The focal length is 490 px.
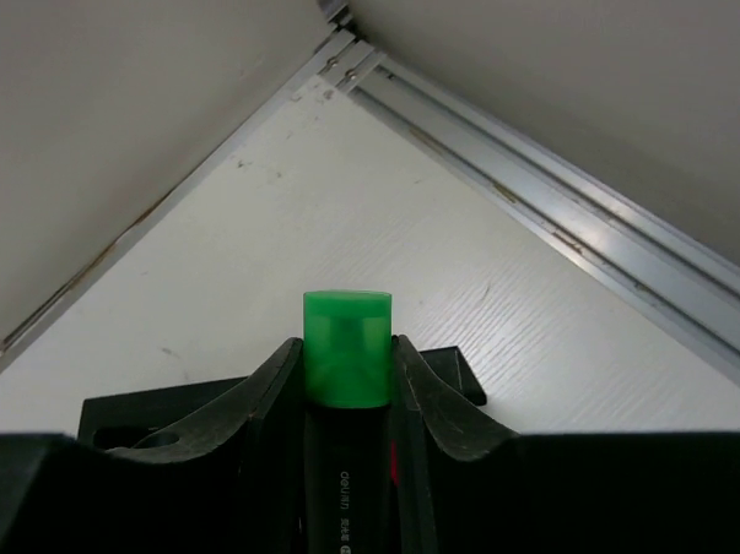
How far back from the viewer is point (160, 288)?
418 millimetres

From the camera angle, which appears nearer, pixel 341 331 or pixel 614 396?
pixel 341 331

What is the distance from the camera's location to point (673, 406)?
0.269 m

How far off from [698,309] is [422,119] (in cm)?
24.6

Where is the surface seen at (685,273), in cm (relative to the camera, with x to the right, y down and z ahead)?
(19.4, -0.2, 29.7)

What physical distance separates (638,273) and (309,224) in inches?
9.39

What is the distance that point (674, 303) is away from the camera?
290mm

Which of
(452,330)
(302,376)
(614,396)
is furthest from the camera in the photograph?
(452,330)

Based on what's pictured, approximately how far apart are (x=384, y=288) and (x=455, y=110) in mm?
165

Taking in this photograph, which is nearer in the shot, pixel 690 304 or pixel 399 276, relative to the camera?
pixel 690 304

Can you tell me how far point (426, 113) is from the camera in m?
0.410

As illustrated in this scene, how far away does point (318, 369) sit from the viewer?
0.419 feet

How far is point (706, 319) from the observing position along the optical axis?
28.1cm

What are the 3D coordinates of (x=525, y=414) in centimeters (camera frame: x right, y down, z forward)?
(9.4, 8.3, 29.0)

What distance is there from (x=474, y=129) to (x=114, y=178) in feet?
1.053

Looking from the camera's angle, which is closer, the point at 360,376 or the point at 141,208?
the point at 360,376

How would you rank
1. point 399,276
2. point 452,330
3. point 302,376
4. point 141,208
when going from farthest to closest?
point 141,208
point 399,276
point 452,330
point 302,376

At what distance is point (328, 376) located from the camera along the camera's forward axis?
126mm

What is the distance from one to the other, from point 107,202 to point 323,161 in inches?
8.26

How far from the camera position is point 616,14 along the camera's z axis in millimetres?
236

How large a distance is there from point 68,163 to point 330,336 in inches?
15.23

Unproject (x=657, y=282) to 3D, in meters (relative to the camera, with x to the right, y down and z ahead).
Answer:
(0.177, 0.003, 0.298)

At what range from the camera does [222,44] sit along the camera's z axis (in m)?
0.428
